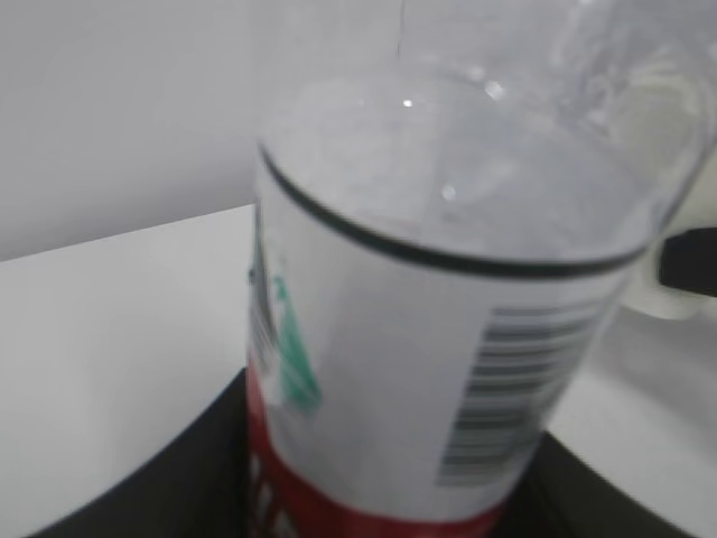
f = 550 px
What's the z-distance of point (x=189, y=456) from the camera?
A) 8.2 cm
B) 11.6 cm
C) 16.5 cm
A)

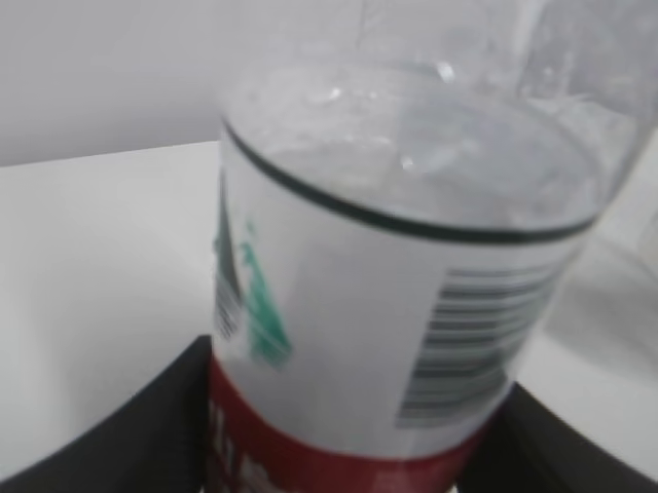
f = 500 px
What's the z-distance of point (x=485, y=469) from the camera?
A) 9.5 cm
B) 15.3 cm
A)

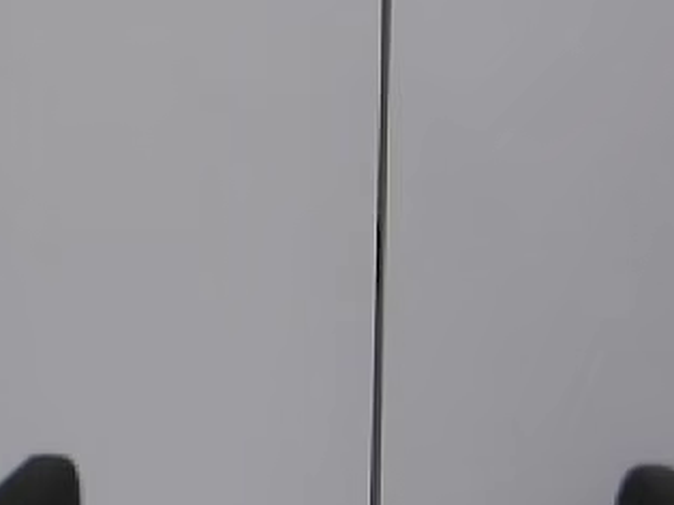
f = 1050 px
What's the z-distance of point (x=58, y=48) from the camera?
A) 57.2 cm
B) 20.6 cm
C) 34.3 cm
A)

